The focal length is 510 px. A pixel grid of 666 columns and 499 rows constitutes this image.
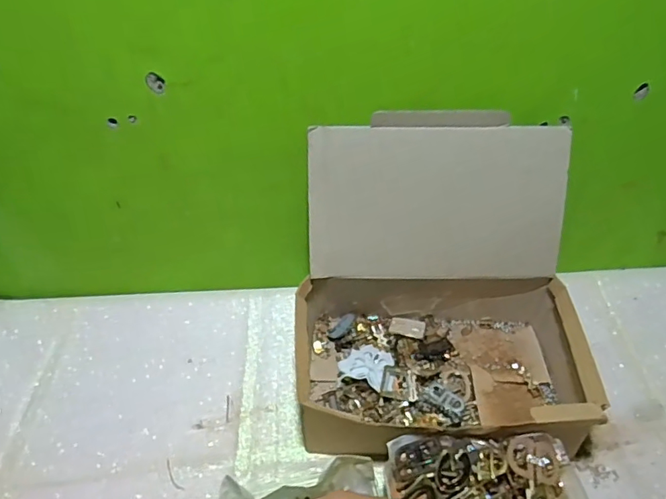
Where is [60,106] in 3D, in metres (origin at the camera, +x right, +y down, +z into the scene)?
(-0.303, -0.159, 0.577)

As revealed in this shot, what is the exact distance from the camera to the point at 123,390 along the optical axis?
2.181 ft

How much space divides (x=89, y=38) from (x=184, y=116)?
12.0cm

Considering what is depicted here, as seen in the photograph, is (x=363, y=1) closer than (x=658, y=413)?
Yes

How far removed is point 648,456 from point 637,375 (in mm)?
106

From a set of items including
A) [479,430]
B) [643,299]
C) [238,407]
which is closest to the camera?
[479,430]

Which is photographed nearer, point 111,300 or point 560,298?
point 560,298

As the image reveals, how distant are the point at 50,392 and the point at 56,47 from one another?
1.375ft

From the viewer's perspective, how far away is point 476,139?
0.600 meters

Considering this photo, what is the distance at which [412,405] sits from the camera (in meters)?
0.623

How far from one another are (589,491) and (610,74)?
1.605ft

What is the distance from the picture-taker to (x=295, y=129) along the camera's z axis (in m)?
0.611

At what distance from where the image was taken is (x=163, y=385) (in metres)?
0.672

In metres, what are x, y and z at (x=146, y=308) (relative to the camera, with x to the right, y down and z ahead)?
(-0.278, 0.088, 0.770)

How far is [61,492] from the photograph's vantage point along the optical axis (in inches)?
22.55

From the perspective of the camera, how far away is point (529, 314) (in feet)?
2.337

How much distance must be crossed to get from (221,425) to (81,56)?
17.48 inches

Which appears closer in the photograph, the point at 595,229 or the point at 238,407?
the point at 238,407

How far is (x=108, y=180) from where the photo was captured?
0.659 meters

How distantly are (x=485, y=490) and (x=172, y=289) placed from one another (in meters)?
0.530

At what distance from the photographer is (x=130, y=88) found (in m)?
0.567

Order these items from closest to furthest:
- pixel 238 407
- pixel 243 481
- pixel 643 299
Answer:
pixel 243 481 → pixel 238 407 → pixel 643 299

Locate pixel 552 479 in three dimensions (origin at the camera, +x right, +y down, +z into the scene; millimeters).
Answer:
(215, 225, 497)
